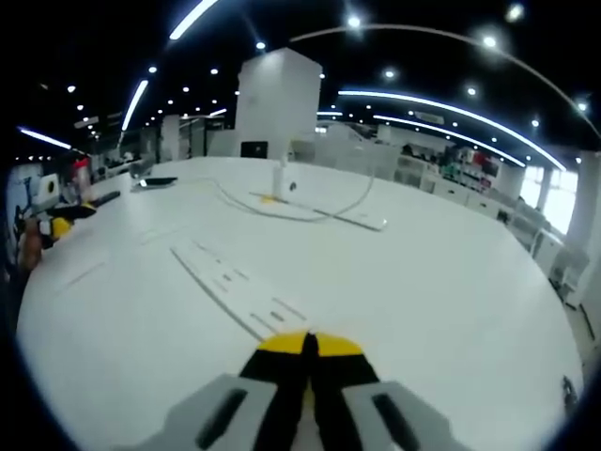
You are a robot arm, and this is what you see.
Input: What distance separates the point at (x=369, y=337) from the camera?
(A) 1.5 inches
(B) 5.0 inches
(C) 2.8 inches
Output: B
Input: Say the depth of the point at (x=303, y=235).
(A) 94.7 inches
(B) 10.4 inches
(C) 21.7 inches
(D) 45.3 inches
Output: B
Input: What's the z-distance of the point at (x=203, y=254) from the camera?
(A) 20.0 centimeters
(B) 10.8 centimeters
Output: A
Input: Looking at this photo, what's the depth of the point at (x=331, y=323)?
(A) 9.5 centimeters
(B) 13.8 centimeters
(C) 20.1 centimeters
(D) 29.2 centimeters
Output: B
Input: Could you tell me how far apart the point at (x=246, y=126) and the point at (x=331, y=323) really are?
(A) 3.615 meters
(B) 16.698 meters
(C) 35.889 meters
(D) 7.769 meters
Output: A
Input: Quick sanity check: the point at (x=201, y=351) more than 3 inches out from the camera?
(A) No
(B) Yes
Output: B
